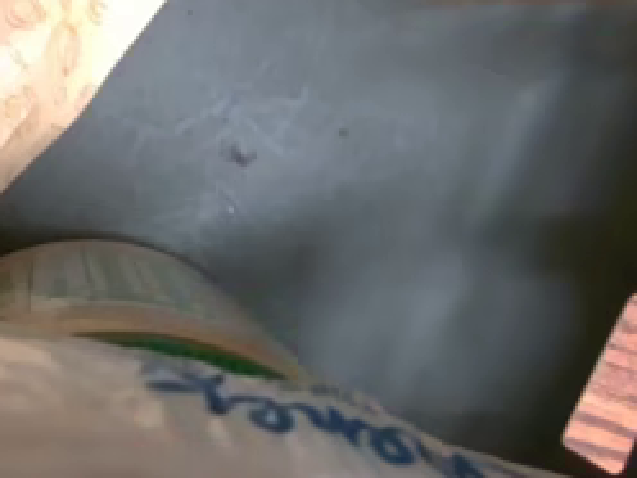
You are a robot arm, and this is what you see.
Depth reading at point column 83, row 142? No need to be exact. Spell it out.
Thirteen centimetres
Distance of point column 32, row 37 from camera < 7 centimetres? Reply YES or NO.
NO
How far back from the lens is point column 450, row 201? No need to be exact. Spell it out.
Fifteen centimetres
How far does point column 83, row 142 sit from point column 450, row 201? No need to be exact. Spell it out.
Six centimetres
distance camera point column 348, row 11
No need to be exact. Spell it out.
Fourteen centimetres
